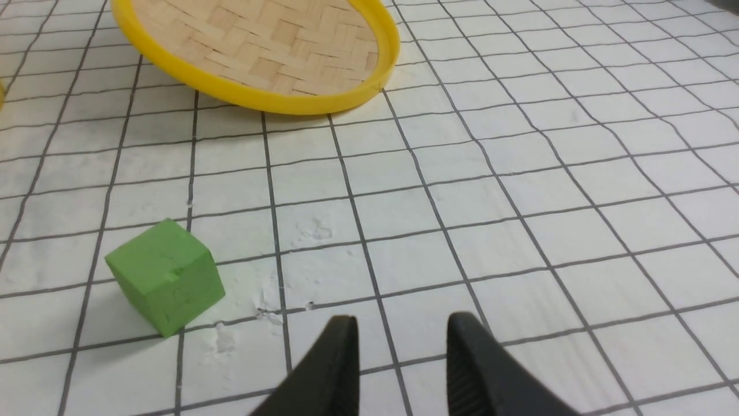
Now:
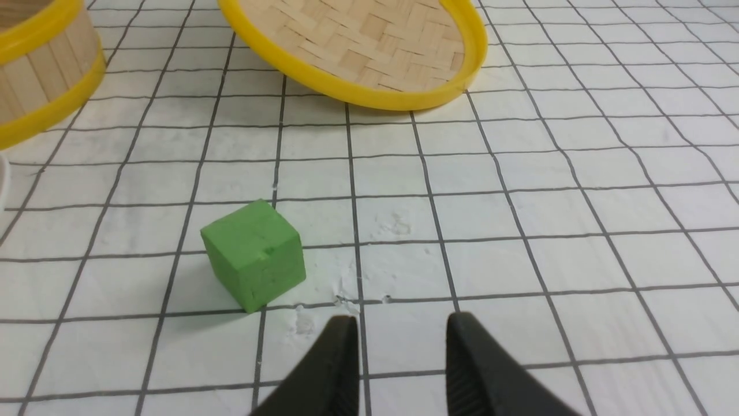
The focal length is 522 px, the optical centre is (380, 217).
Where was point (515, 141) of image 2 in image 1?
[431, 135]
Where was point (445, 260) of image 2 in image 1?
[368, 260]
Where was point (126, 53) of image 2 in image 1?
[26, 79]
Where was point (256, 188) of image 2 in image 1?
[170, 207]
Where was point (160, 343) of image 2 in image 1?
[74, 379]
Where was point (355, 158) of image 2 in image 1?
[274, 166]
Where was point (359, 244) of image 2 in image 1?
[280, 253]
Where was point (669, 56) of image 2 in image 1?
[575, 39]
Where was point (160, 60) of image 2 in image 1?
[64, 84]
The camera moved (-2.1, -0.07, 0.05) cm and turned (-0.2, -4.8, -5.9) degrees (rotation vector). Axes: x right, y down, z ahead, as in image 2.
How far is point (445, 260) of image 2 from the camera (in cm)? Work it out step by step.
Match in image 1: (368, 260)
Lens distortion: small
With the camera's turn undone = (368, 260) rotated by (0.2, 4.8, 5.9) degrees = (407, 259)
Parallax in x = 407 - 445 = -38 px
Pixels from centre = 407 - 380 = 27 px
Depth = (focal length · move right - pixels from centre · move ahead) / parallax = (522 · (-2.1) - 27 · 0.05) / (-38) = (-1096.2 - 1.35) / (-38) = -1097.55 / (-38) = 28.9 cm
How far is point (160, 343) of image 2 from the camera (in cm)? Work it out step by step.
Match in image 1: (74, 379)
Lens distortion: small
With the camera's turn undone = (74, 379) rotated by (0.2, 4.8, 5.9) degrees = (116, 341)
Parallax in x = 116 - 160 = -44 px
Pixels from centre = 116 - 380 = -264 px
Depth = (focal length · move right - pixels from centre · move ahead) / parallax = (522 · (-2.1) - (-264) · 0.05) / (-44) = (-1096.2 - (-13.2)) / (-44) = -1083 / (-44) = 24.6 cm
